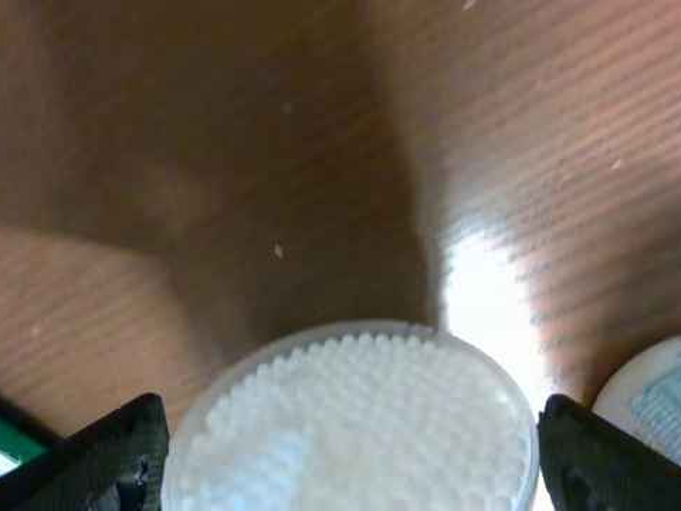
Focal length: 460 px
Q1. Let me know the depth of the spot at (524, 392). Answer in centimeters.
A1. 15.0 cm from the camera.

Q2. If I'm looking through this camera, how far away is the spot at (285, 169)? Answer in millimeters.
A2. That's 122 mm.

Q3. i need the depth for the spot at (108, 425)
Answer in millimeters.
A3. Approximately 78 mm.

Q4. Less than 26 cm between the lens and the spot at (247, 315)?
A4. yes

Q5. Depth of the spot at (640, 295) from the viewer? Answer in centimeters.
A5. The spot at (640, 295) sits about 13.7 cm away.

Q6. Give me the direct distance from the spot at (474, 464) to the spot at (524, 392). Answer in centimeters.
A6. About 5.8 cm.

